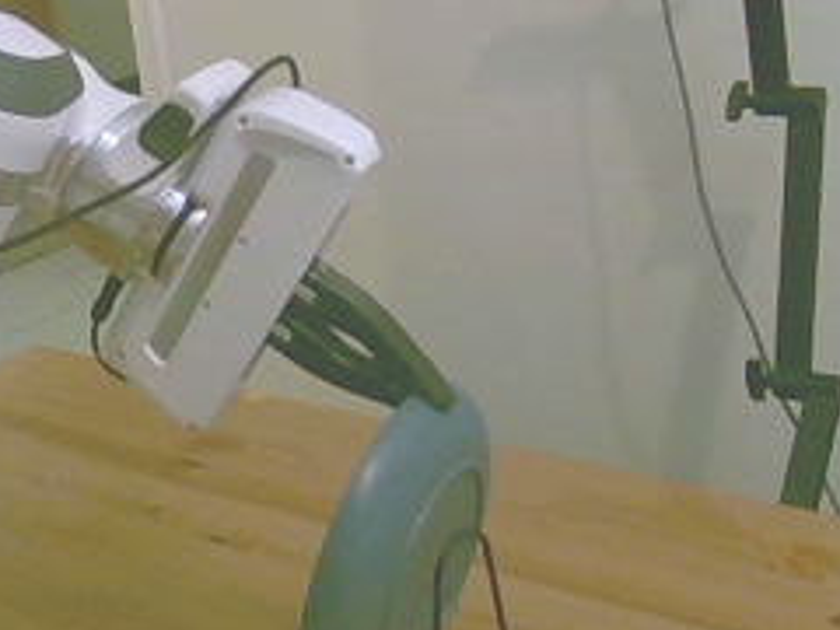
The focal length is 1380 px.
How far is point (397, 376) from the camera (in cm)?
70.7
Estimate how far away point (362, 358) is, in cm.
71.9
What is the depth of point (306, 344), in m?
0.724
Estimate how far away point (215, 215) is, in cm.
71.7
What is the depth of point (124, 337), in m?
0.762
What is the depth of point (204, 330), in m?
0.739
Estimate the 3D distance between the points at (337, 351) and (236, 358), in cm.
5.7
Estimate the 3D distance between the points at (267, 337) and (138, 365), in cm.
8.0
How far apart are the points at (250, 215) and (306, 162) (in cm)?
4.5
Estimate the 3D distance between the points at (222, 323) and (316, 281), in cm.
5.9
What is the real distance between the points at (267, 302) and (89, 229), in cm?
10.1
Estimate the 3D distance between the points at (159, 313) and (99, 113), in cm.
11.5
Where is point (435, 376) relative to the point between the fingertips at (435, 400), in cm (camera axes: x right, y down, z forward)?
0.0, -1.3, -0.1
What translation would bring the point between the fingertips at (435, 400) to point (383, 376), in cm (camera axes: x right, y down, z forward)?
-2.7, -1.3, 0.0
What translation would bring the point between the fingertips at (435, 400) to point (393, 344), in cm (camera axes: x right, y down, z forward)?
-2.2, -3.0, -0.4
